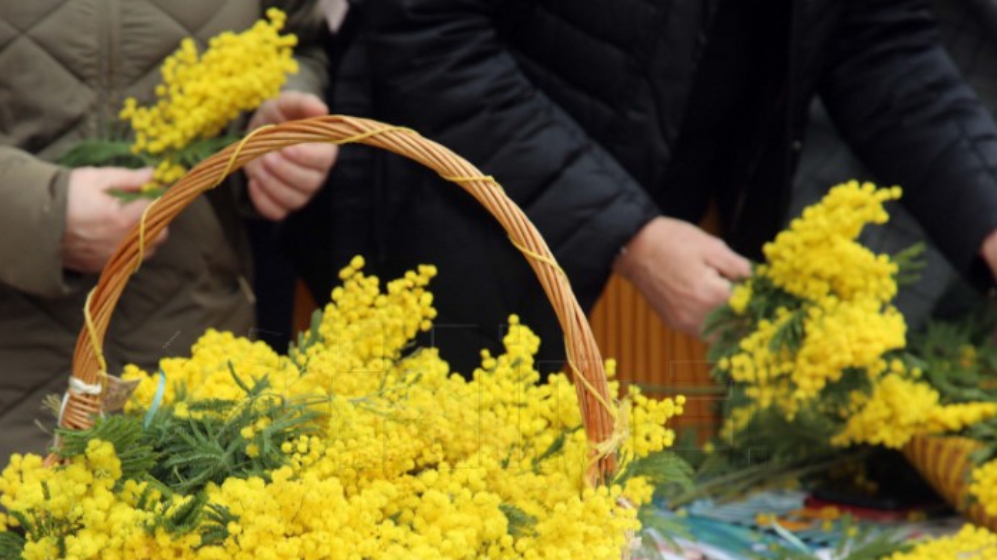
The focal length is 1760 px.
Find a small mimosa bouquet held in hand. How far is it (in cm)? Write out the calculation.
Location: (196, 103)
Opposite edges: (70, 166), (290, 35)
Apparent size = sqrt((290 - 70)**2 + (166 - 35)**2) = 256 px
Actual size ~ 23.0 cm
Depth = focal length * actual size / apparent size = 1760 * 23.0 / 256 = 158.1 cm
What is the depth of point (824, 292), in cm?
155.0
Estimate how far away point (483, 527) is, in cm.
114.4
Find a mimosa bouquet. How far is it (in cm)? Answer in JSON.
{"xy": [310, 489], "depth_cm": 109.1}
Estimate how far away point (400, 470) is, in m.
1.175
